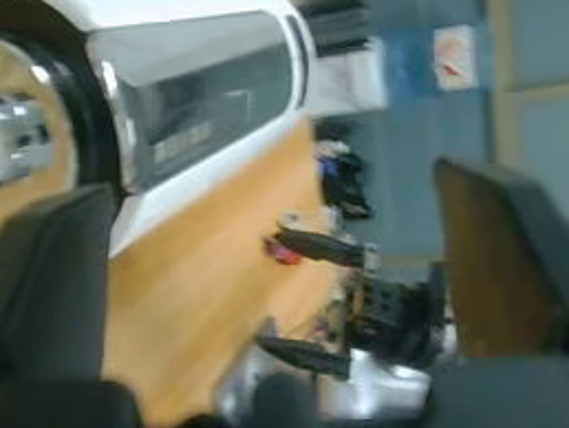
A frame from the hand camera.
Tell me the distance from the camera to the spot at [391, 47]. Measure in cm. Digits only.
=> 257.7
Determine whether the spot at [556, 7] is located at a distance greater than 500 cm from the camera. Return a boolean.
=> False
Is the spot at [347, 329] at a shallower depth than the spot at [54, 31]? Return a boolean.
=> False
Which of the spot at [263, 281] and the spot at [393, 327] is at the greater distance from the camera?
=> spot at [263, 281]
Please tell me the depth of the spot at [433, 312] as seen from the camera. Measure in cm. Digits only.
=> 48.3
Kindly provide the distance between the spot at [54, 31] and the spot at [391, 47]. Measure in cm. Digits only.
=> 250.0
